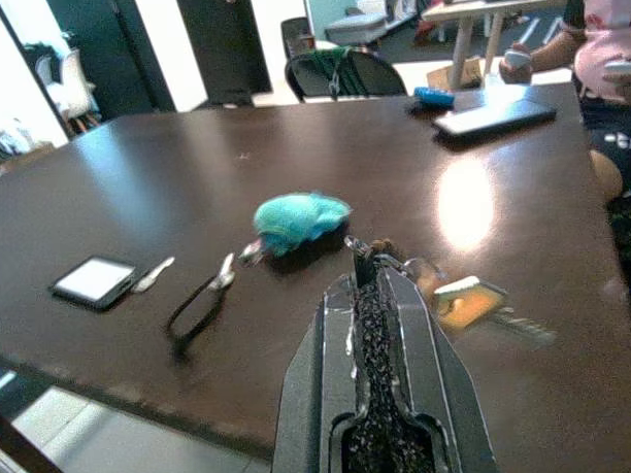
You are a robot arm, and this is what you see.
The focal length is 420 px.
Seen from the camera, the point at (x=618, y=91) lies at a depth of 88 centimetres.
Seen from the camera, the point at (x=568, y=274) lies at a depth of 31 centimetres.
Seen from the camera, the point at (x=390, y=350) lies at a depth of 8 centimetres.
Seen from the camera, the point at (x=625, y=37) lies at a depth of 91 centimetres.
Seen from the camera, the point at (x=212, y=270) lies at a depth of 41 centimetres.
